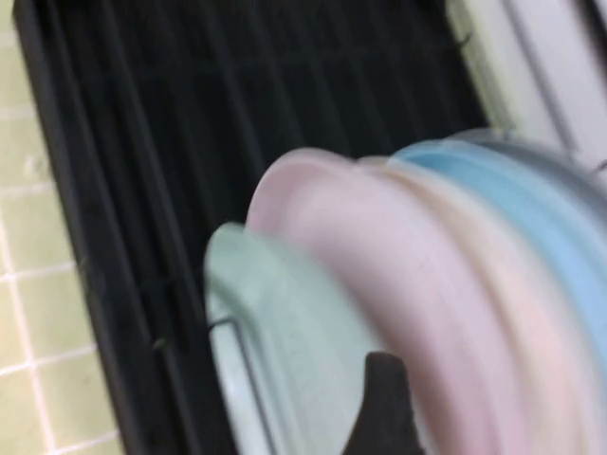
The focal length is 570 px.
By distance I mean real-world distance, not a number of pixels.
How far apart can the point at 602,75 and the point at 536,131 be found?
0.061 metres

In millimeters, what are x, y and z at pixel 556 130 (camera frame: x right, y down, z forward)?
(182, -73, 402)

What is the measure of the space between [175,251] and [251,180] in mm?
63

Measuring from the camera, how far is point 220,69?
0.351 metres

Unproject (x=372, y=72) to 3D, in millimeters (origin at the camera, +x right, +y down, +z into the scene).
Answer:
(51, -108, 381)

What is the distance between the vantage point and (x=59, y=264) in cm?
32.1

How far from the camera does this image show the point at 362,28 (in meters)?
0.385

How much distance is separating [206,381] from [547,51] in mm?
313

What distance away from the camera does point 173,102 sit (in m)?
0.338

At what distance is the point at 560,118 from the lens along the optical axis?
1.308 ft

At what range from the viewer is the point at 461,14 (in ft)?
1.353

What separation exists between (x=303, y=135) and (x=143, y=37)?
0.361ft

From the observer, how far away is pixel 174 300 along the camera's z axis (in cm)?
32.2

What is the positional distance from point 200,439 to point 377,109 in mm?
230

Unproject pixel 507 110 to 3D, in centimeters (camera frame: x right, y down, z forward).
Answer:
(15.2, -8.9, 41.1)

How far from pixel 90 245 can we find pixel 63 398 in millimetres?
85

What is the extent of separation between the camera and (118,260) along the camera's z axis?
31.5 cm

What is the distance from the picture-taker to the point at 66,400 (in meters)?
0.313
